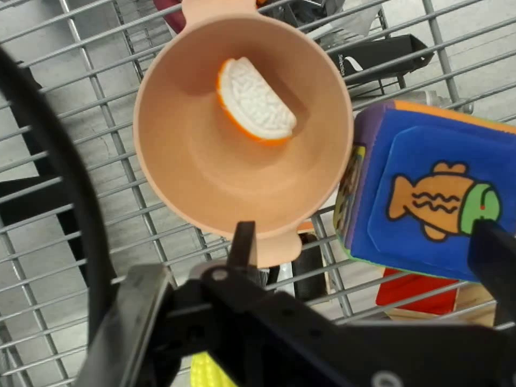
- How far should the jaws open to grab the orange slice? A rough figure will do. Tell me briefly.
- About 30 millimeters across.
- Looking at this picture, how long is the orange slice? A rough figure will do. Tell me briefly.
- Looks like 55 millimeters.
